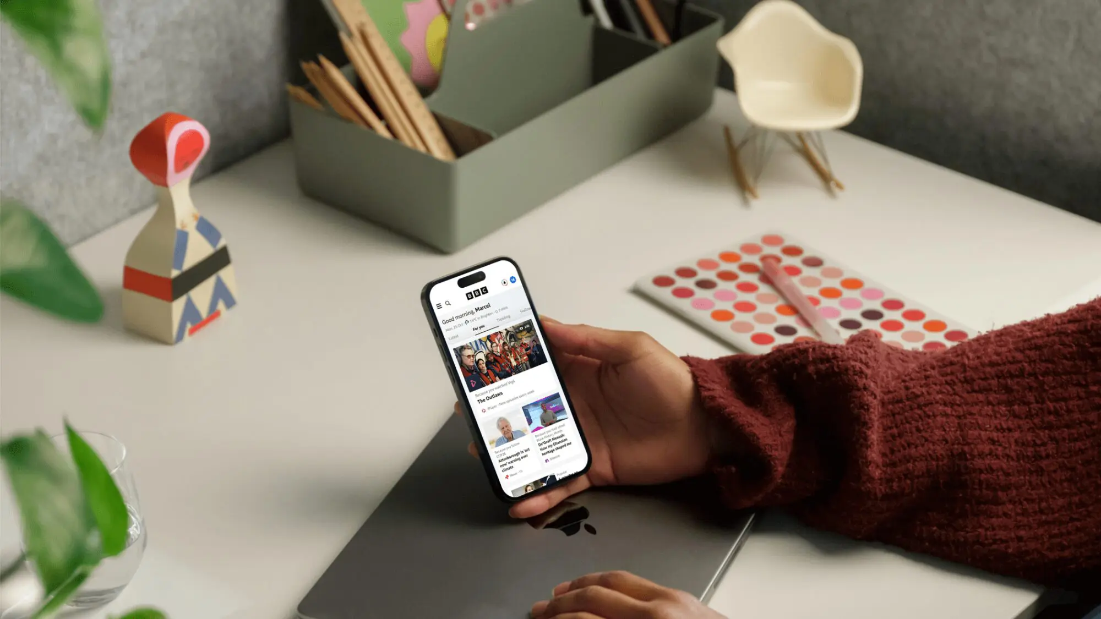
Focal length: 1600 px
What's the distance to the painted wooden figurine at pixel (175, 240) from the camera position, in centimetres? 105.8 cm
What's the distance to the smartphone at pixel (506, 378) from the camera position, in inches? 38.1 in
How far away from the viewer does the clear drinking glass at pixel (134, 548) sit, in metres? 0.911 m
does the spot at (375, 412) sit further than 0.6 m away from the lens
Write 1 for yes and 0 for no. 1
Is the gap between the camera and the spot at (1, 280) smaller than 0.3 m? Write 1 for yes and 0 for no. 0
